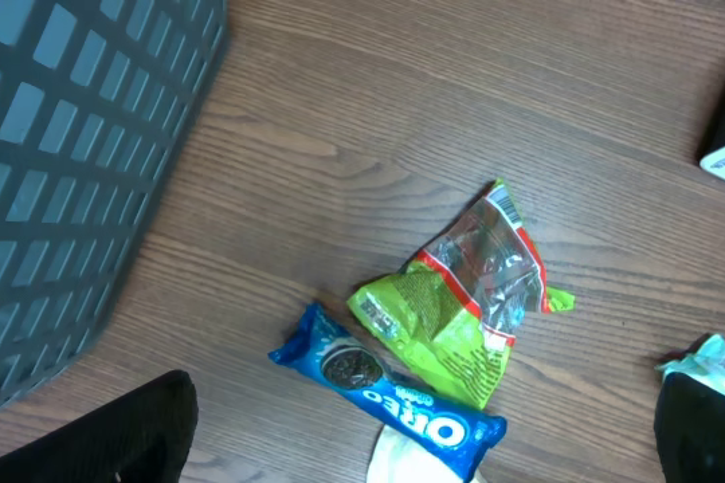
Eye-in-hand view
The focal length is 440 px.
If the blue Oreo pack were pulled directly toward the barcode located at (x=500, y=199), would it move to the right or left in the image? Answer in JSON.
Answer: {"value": "right"}
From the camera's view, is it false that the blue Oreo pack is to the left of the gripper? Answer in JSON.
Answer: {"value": "no"}
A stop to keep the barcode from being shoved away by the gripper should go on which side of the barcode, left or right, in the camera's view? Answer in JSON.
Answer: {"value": "right"}
